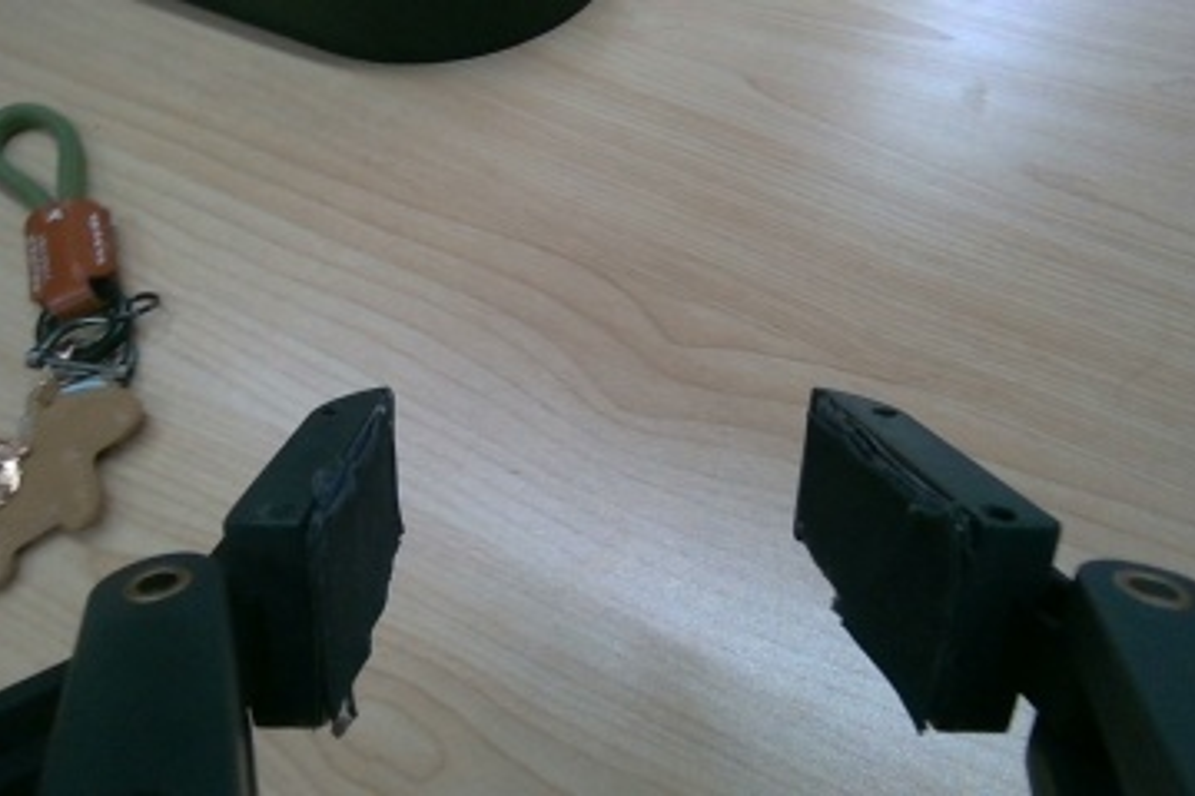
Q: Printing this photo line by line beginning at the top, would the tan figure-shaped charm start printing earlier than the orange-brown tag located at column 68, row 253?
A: no
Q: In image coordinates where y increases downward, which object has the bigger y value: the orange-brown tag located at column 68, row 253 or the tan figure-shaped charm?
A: the tan figure-shaped charm
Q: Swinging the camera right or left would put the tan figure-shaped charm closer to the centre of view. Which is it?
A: left
